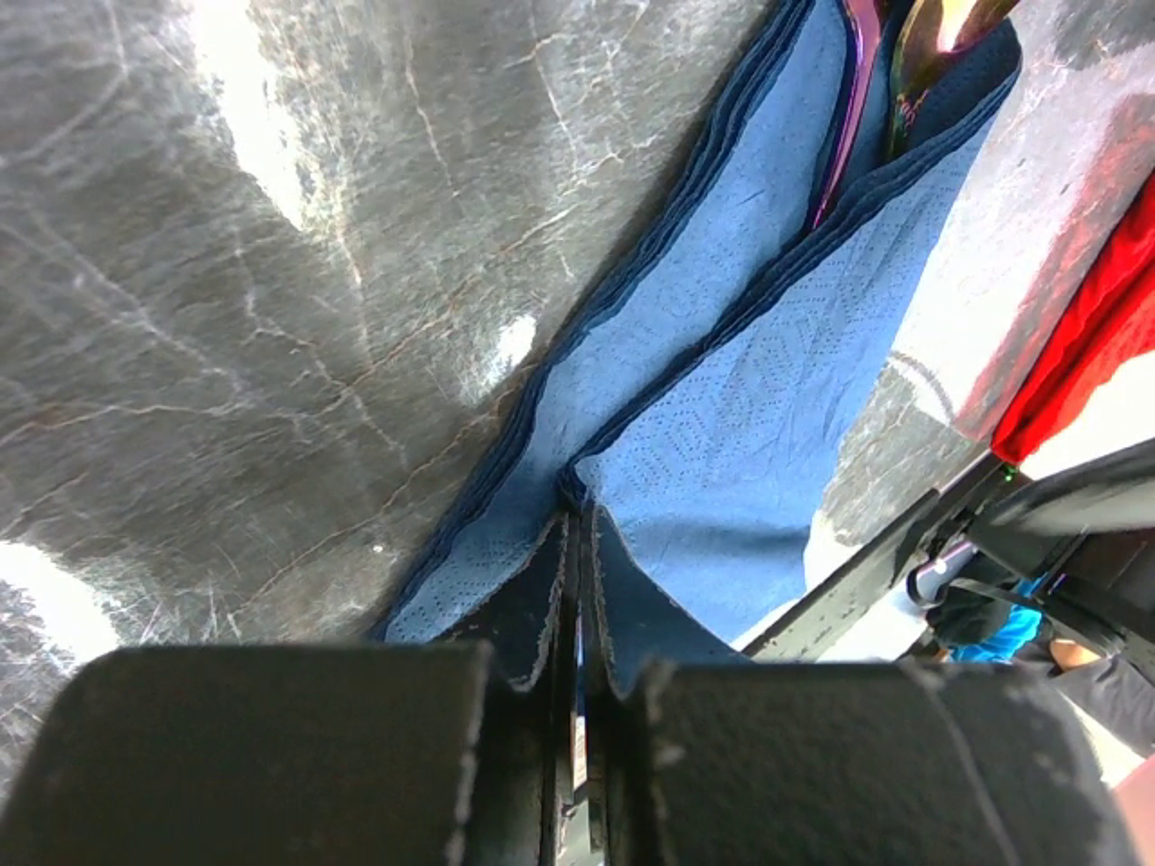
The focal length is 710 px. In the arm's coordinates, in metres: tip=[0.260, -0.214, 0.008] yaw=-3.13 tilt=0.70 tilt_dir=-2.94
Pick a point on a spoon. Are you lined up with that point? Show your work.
Spoon: at (941, 27)
Spot straight below the gripper: (567, 512)
Error right in the picture ≈ 0.087 m
Error up in the picture ≈ 0.081 m
Picture right, in the arm's axes = (cos(yaw), sin(yaw)) = (cos(-3.13), sin(-3.13)) = (-1.000, -0.012)
Picture up, in the arm's axes = (-sin(yaw), cos(yaw)) = (0.012, -1.000)
Move = error right · picture right + error up · picture up = 0.087 · (-1.000, -0.012) + 0.081 · (0.012, -1.000) = (-0.086, -0.082) m
Target = tip + move = (0.260, -0.214) + (-0.086, -0.082) = (0.174, -0.296) m
Length of the move = √((-0.086)² + (-0.082)²) = 0.119 m
Lined up (within 0.02 m)? 0.119 ≥ 0.02, so no
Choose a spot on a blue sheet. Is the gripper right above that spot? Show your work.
Blue sheet: at (692, 405)
Spot straight below the gripper: (567, 512)
Error right in the picture ≈ 0.026 m
Error up in the picture ≈ 0.022 m
Picture right, in the arm's axes = (cos(yaw), sin(yaw)) = (cos(-3.13), sin(-3.13)) = (-1.000, -0.012)
Picture up, in the arm's axes = (-sin(yaw), cos(yaw)) = (0.012, -1.000)
Move = error right · picture right + error up · picture up = 0.026 · (-1.000, -0.012) + 0.022 · (0.012, -1.000) = (-0.026, -0.022) m
Target = tip + move = (0.260, -0.214) + (-0.026, -0.022) = (0.234, -0.236) m
Length of the move = √((-0.026)² + (-0.022)²) = 0.034 m
Lined up (within 0.02 m)? 0.034 ≥ 0.02, so no
